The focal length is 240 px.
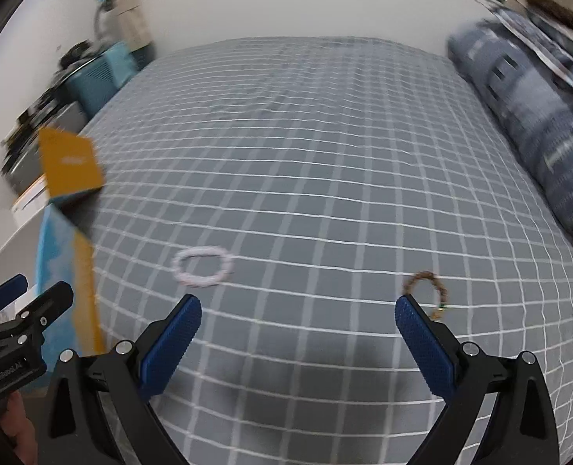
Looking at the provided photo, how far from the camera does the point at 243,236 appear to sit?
0.999ft

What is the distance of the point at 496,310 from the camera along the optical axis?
202 mm

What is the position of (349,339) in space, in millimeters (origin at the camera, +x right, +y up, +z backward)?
(63, -109, -221)

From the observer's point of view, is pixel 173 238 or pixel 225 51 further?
pixel 225 51

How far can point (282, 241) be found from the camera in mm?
296

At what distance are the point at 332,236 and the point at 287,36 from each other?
3.136 feet

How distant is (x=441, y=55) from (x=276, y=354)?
1.168 m

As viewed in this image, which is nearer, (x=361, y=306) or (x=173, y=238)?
(x=361, y=306)

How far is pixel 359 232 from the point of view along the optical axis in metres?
0.294

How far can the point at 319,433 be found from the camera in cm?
17.0

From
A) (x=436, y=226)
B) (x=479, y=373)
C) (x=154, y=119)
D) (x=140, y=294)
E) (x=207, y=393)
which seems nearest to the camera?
(x=479, y=373)

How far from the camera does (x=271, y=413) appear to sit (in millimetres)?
185

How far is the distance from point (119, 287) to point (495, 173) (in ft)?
2.288

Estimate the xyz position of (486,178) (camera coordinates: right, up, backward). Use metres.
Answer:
(0.386, 0.106, -0.339)

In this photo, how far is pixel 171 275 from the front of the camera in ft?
0.908

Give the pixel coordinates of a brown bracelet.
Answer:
(427, 287)

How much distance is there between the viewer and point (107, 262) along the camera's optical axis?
29.3 centimetres

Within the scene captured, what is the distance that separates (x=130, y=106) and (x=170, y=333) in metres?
0.939
